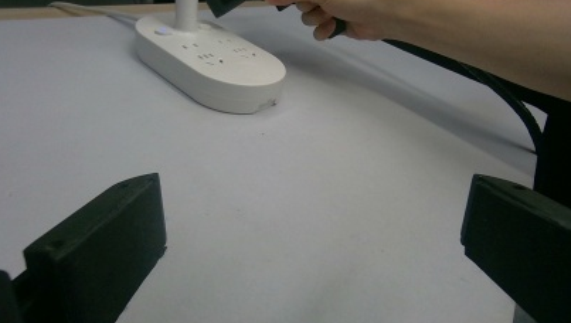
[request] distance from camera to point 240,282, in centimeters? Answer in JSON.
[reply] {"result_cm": 15.8}
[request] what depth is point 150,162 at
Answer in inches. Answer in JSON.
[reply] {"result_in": 8.3}
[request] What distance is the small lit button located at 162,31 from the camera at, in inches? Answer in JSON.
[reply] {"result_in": 12.1}
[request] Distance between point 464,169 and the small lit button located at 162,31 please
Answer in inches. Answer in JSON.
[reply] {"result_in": 12.9}
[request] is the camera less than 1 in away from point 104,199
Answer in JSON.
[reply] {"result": false}
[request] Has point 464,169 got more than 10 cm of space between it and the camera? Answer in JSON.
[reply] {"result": true}
